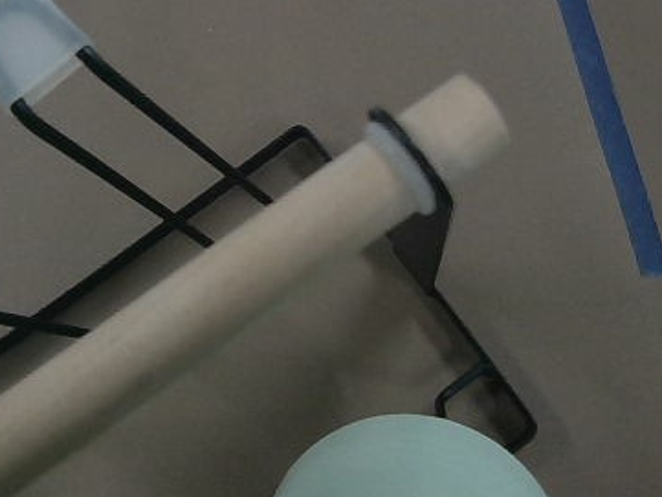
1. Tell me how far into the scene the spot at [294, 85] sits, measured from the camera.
Around 31.9 cm.
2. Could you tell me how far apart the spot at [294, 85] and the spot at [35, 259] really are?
Roughly 11.7 cm in a straight line.
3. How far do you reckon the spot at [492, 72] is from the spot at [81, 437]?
Somewhere around 22.6 cm.
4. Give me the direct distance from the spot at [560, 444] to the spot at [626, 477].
I get 2.3 cm.
